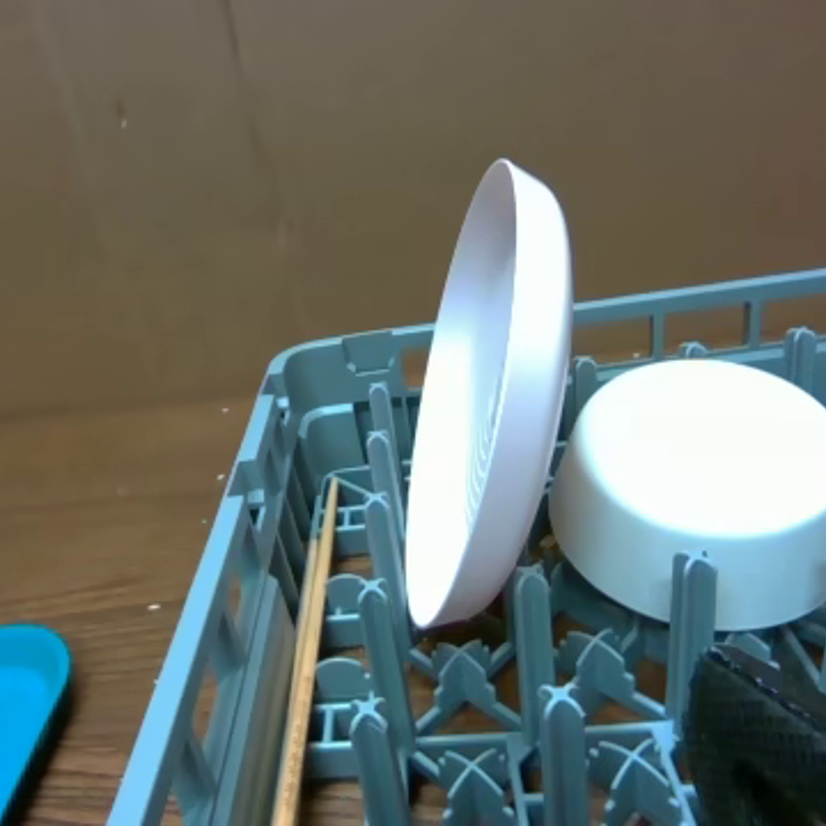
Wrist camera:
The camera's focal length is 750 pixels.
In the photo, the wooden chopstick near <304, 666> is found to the left of the gripper.
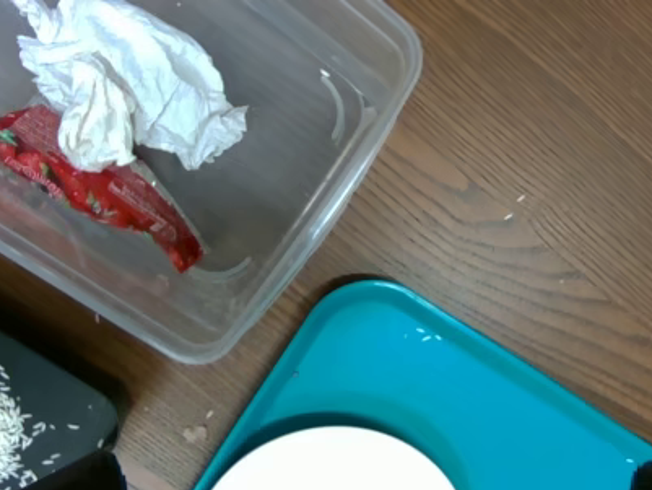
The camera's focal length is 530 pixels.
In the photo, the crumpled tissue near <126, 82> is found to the left of the gripper.
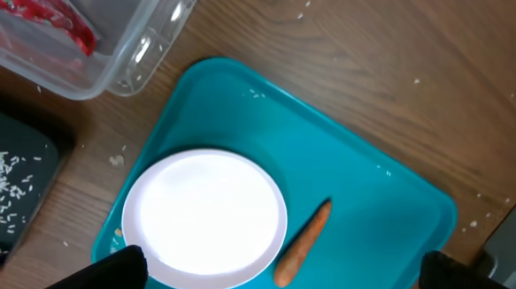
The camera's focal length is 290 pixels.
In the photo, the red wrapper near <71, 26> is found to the left of the gripper.
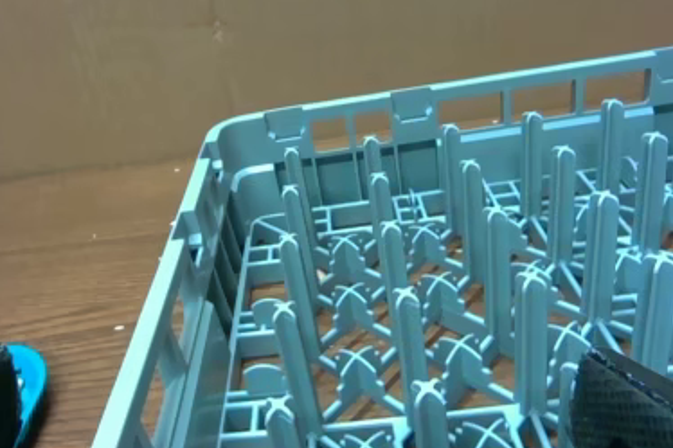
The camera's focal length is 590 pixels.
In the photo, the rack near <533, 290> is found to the right of the gripper.
